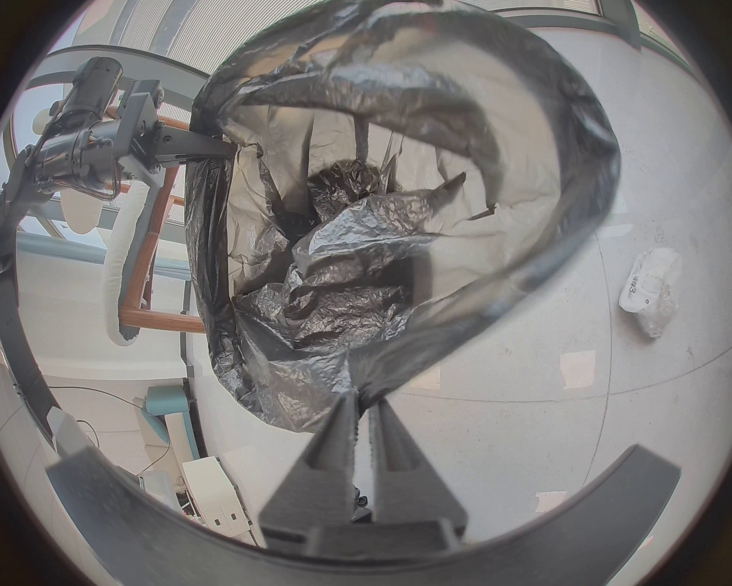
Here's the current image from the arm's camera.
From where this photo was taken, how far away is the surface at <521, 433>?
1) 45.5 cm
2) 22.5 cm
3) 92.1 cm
2
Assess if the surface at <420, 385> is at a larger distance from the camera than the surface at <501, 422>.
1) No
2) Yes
2
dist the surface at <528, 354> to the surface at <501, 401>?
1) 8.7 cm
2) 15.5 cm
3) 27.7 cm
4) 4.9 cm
1
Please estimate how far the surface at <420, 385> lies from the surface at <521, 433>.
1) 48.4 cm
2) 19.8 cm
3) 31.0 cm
2
